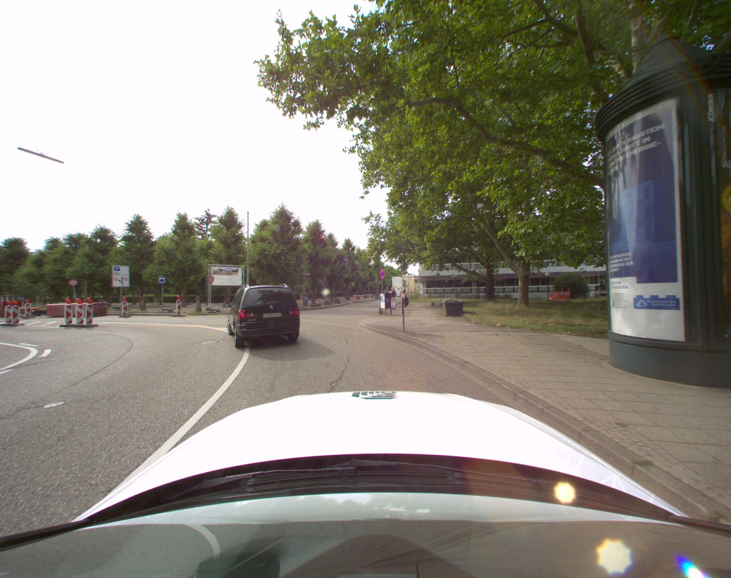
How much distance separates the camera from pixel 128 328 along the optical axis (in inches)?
545

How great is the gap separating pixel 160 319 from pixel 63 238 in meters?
33.9

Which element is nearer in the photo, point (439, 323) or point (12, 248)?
point (439, 323)

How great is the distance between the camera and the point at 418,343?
7.08m

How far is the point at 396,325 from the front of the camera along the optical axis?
34.1ft

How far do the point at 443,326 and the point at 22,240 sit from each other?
73297mm

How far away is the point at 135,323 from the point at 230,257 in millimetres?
12163

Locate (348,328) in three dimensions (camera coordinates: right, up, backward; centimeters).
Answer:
(-88, -160, -1069)

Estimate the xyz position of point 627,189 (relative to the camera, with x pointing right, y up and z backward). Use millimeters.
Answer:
(4071, 1531, -4329)

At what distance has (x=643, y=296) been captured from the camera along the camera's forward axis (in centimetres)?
417

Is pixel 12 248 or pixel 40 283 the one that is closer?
pixel 40 283

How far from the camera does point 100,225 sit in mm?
35415

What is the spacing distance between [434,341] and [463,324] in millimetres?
3563

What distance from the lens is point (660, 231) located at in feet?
13.1

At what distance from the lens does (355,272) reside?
48.5 m

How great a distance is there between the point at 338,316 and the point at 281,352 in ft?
31.4

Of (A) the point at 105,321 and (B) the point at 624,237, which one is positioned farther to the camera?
(A) the point at 105,321

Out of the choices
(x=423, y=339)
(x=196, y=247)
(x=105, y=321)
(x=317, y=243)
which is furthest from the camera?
(x=317, y=243)

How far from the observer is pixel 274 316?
23.9ft

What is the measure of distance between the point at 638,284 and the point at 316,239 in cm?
3088

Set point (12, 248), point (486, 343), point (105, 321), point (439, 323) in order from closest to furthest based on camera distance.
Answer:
1. point (486, 343)
2. point (439, 323)
3. point (105, 321)
4. point (12, 248)

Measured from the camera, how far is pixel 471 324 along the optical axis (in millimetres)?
10001

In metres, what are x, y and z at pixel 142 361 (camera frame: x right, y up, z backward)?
(-5.35, -1.70, -6.42)
